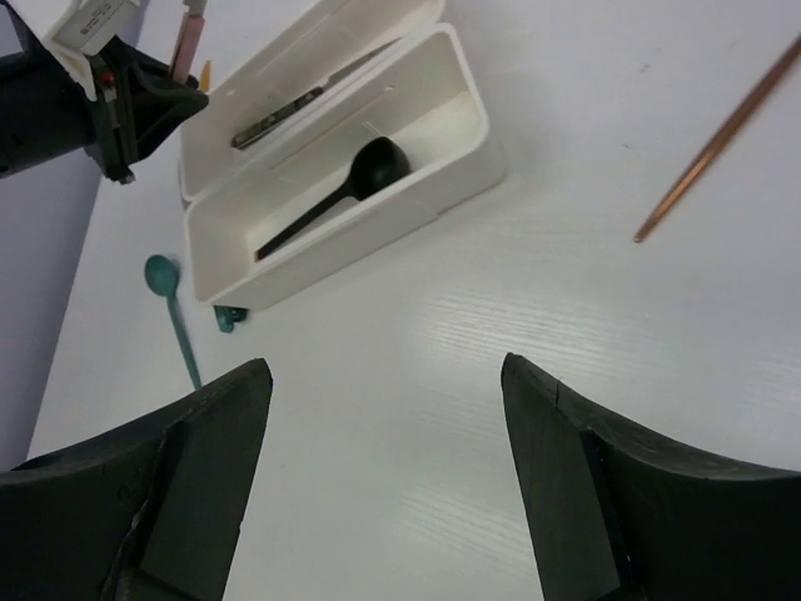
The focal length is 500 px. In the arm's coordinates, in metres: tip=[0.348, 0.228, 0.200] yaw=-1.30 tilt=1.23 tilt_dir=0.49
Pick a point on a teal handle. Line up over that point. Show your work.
Teal handle: pixel (182, 337)
Going straight down, the gripper lands at: (551, 406)
Error right in the image ≈ -0.356 m
Error up in the image ≈ 0.086 m
Image right, in the arm's axes = (cos(yaw), sin(yaw)) = (cos(-1.30), sin(-1.30)) = (0.267, -0.964)
Image up, in the arm's axes = (-sin(yaw), cos(yaw)) = (0.964, 0.267)
Move = error right * image right + error up * image up = -0.356 * (0.267, -0.964) + 0.086 * (0.964, 0.267) = (-0.012, 0.366) m
Target = tip + move = (0.348, 0.228) + (-0.012, 0.366) = (0.336, 0.594) m
Distance to move = sqrt((-0.012)^2 + 0.366^2) = 0.366 m
Lined up before the move (within 0.02 m)? 0.366 >= 0.02, so no
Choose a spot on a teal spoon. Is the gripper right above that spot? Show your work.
Teal spoon: pixel (163, 276)
Going straight down, the gripper lands at: (551, 406)
Error right in the image ≈ -0.383 m
Error up in the image ≈ 0.153 m
Image right, in the arm's axes = (cos(yaw), sin(yaw)) = (cos(-1.30), sin(-1.30)) = (0.267, -0.964)
Image up, in the arm's axes = (-sin(yaw), cos(yaw)) = (0.964, 0.267)
Move = error right * image right + error up * image up = -0.383 * (0.267, -0.964) + 0.153 * (0.964, 0.267) = (0.045, 0.410) m
Target = tip + move = (0.348, 0.228) + (0.045, 0.410) = (0.393, 0.638) m
Distance to move = sqrt(0.045^2 + 0.410^2) = 0.412 m
Lined up (within 0.02 m)? 0.412 >= 0.02, so no
